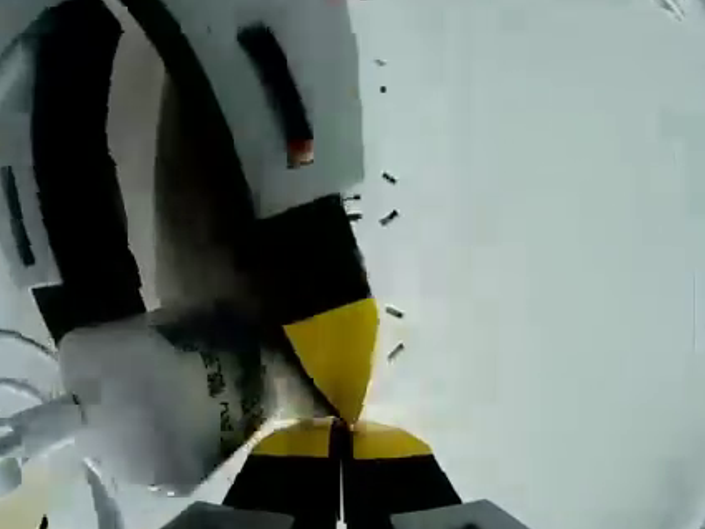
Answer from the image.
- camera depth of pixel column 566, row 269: 18 centimeters
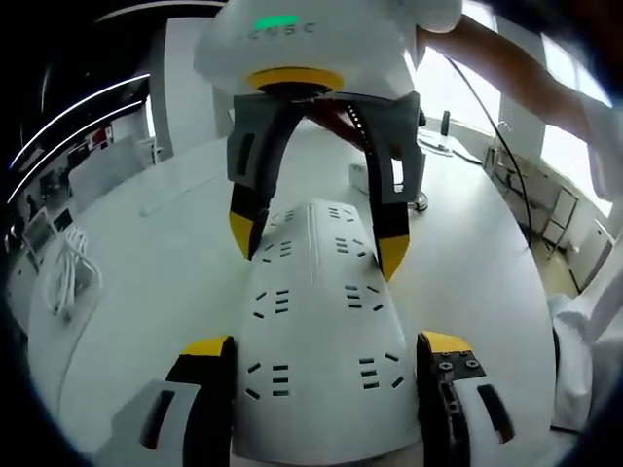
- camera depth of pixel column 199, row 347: 8 centimeters
